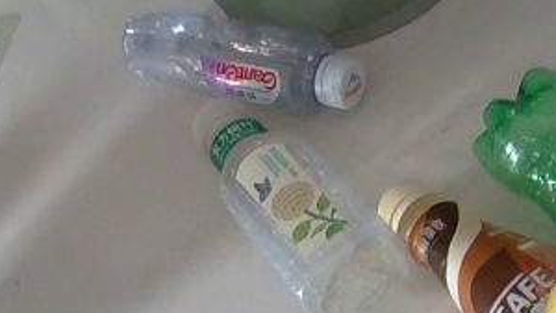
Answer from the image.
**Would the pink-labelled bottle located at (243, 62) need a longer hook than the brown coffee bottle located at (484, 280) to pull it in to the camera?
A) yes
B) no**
A) yes

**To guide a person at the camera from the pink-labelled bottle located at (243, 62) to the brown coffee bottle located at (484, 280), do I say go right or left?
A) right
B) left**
A) right

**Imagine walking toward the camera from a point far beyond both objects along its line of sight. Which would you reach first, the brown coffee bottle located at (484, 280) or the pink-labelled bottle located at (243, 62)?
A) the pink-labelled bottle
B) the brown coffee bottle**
A) the pink-labelled bottle

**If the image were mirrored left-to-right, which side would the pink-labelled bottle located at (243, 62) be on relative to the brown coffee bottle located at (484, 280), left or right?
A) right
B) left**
A) right

